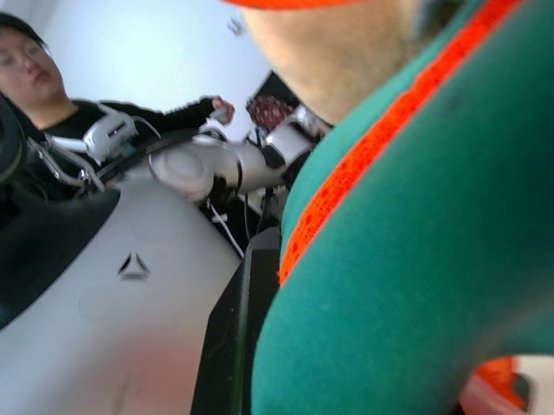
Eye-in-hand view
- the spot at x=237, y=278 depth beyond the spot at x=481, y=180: 3.1 cm
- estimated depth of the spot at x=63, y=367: 18.6 cm
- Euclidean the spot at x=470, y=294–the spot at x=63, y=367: 21.1 cm
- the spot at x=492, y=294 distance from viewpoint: 5.4 cm
